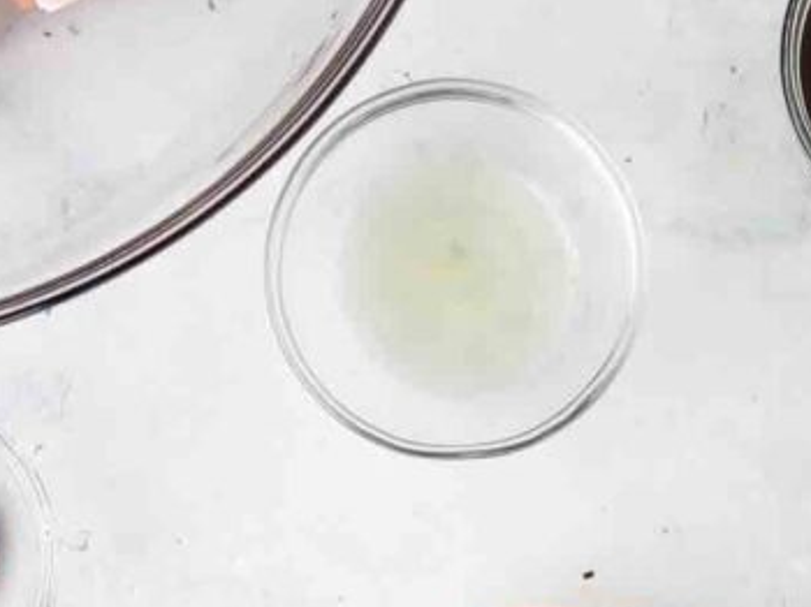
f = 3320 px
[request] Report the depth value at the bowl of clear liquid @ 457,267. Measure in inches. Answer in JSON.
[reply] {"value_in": 25.4}
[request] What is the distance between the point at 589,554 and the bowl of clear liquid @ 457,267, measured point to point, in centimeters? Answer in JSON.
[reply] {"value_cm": 6.3}
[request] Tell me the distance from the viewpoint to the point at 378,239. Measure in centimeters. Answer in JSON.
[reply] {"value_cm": 64.4}
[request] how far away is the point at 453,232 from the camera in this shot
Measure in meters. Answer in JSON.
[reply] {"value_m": 0.645}
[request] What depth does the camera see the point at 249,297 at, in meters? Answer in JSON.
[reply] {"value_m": 0.615}
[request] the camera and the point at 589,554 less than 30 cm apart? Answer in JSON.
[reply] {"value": false}
